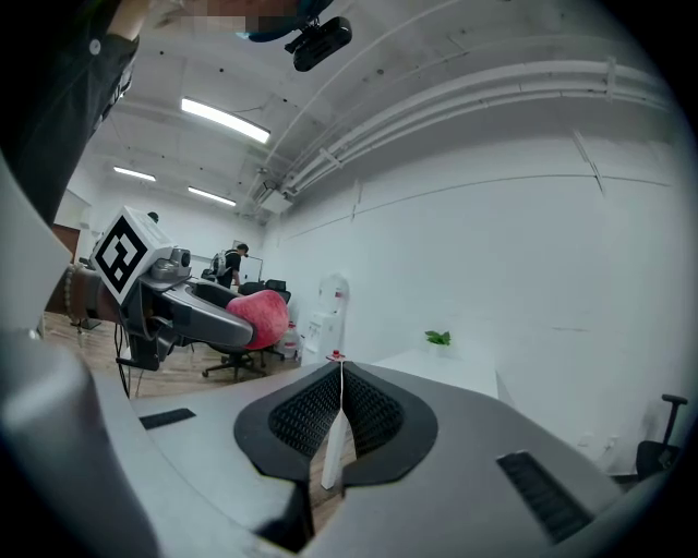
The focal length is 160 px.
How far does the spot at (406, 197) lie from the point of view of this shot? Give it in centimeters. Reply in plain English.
In this image, the depth of the spot at (406, 197) is roughly 147.2 cm.
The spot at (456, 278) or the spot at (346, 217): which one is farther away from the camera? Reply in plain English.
Of the spot at (456, 278) and the spot at (346, 217), the more distant from the viewpoint is the spot at (346, 217).
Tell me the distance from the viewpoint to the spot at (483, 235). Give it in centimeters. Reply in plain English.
The distance from the camera to the spot at (483, 235) is 96.4 cm.
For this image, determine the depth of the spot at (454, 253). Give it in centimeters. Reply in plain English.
The camera's distance to the spot at (454, 253) comes out to 111.1 cm.
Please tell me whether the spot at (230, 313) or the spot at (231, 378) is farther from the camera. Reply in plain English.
Comparing how far the spot at (230, 313) and the spot at (231, 378) are from the camera, the farther is the spot at (231, 378).
